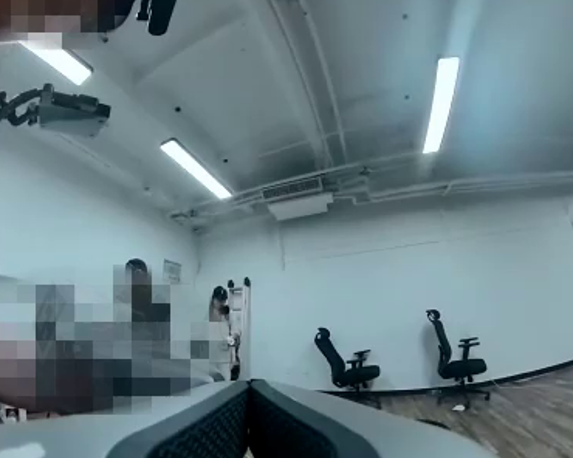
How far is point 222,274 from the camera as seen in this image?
3964mm

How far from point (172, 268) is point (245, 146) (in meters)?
2.236

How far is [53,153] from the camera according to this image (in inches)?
72.05

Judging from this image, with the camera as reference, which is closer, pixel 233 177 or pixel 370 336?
pixel 370 336

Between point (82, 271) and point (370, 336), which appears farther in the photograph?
point (370, 336)

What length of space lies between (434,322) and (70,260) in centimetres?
425.1

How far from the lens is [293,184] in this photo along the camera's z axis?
3.162 meters

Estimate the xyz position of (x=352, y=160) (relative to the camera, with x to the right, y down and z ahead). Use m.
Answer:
(0.981, -1.028, 3.495)

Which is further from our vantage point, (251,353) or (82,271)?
(251,353)

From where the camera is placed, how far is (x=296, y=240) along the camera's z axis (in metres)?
3.785

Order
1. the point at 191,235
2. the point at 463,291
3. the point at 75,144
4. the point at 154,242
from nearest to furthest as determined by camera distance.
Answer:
the point at 75,144, the point at 463,291, the point at 154,242, the point at 191,235

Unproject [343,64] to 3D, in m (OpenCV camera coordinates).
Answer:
(0.607, -1.678, 2.209)

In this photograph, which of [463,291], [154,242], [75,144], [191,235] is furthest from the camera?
[191,235]

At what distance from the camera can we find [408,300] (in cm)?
296.9

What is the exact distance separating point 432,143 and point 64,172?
397.3 cm

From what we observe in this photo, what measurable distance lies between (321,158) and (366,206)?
1045 mm

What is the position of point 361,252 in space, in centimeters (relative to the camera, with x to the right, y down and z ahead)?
(110.4, 33.2, 340.9)

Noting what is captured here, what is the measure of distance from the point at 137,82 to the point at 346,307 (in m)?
3.635

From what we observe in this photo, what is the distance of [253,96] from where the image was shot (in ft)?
7.814

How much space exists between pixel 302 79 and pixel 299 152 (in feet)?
3.651

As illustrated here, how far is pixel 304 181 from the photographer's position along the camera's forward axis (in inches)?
122.95

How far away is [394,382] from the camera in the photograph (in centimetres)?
260.6

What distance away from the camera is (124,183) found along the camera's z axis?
2760mm
